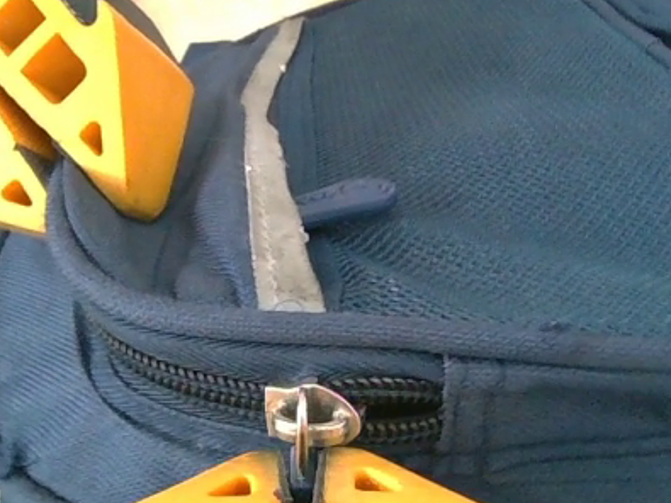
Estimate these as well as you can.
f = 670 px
From the gripper's point of view, is the zip at x=398, y=406 more than 3cm off center from its aim line? Yes or no?
Answer: No
Where is the backpack at x=518, y=194 relative to the zip at x=398, y=406 in the image, left or right?
Answer: Right
In the picture, does the path from the backpack at x=518, y=194 to the zip at x=398, y=406 go down or up?
Answer: Down
Versus the backpack at x=518, y=194, is the zip at x=398, y=406 closer or farther in camera depth?
Answer: Closer
